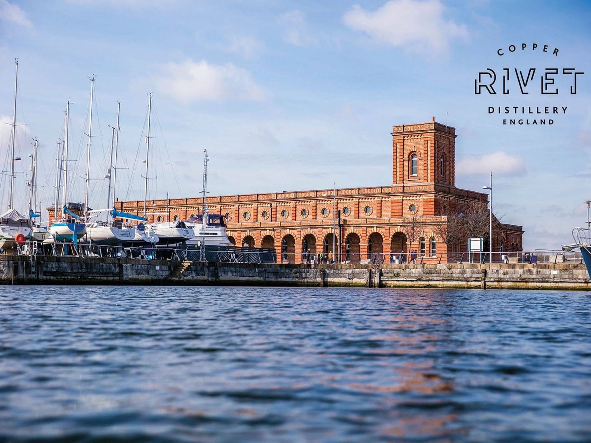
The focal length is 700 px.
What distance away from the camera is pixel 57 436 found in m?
6.38

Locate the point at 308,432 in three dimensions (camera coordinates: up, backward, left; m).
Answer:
(-1.97, -6.56, -0.12)

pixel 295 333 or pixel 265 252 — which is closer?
pixel 295 333

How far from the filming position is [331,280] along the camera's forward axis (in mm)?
50125

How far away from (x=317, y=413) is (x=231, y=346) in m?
5.29

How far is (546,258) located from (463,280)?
6.15 meters

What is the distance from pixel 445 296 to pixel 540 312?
1120 centimetres

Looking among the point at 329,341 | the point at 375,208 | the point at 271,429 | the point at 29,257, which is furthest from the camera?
the point at 375,208

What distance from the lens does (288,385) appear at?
8.73m

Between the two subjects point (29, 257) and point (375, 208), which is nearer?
point (29, 257)

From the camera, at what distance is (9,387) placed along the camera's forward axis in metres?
8.55

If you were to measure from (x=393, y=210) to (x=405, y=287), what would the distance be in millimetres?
29725

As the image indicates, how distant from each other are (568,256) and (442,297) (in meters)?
16.3

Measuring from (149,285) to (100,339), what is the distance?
30690mm

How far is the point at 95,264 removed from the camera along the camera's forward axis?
40.8 metres

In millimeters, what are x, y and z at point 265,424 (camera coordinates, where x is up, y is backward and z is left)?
(-1987, -6840, 291)

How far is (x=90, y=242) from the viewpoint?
5156cm

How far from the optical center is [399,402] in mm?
7871

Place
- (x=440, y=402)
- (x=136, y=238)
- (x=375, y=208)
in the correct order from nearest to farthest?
(x=440, y=402) < (x=136, y=238) < (x=375, y=208)

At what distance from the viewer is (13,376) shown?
9297mm

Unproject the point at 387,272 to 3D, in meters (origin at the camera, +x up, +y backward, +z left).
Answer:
(-3.58, -49.41, -6.47)

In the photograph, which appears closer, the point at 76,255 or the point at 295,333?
the point at 295,333

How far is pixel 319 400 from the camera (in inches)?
310
